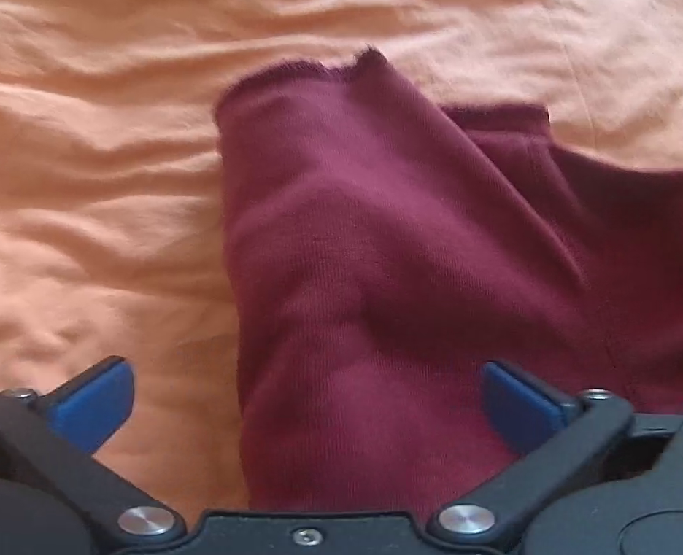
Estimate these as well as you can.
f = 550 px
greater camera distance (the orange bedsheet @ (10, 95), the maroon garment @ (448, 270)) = the orange bedsheet
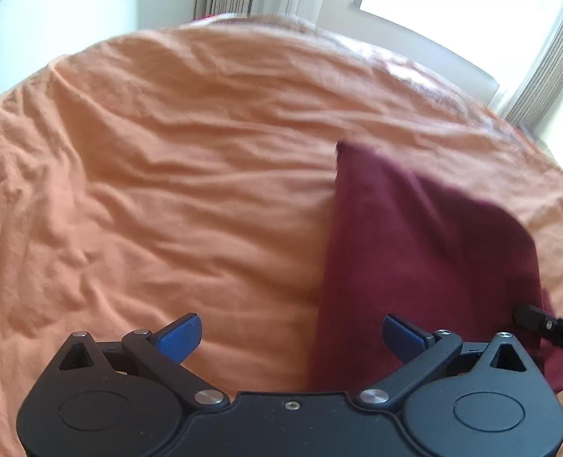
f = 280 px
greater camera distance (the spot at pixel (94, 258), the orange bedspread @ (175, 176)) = the orange bedspread @ (175, 176)
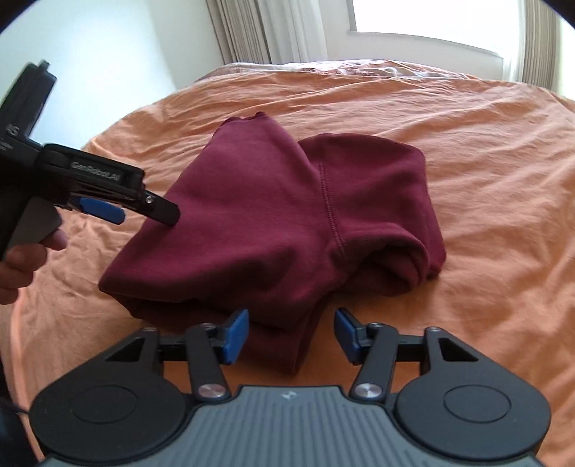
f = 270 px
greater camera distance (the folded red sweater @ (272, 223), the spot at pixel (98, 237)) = the spot at pixel (98, 237)
